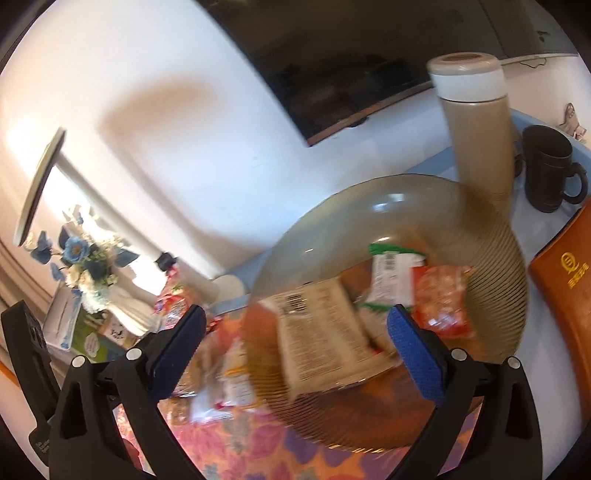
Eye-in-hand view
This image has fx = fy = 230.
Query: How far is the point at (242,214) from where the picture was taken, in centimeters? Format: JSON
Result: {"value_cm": 39.5}
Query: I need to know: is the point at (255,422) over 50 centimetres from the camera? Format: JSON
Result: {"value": false}
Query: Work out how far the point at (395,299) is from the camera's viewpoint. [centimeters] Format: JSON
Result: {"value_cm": 20.2}
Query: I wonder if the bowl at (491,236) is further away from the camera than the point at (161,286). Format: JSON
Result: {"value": false}
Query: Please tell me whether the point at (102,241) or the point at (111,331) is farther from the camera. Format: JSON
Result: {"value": "point at (111,331)"}
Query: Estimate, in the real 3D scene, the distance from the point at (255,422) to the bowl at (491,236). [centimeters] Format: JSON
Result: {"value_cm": 32.5}
